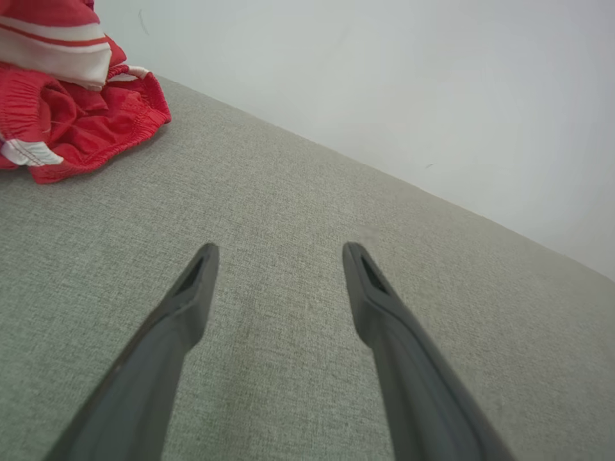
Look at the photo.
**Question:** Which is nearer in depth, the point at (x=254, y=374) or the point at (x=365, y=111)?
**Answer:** The point at (x=254, y=374).

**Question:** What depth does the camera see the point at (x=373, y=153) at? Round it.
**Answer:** Around 0.61 m.

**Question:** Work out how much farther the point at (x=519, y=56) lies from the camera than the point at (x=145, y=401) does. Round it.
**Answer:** Around 0.45 m.

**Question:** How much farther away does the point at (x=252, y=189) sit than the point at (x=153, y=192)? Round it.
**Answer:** Around 0.05 m.

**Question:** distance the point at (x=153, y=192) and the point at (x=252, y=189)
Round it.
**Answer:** Around 0.08 m.

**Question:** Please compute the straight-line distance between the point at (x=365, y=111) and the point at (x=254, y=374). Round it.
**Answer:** Around 0.51 m.

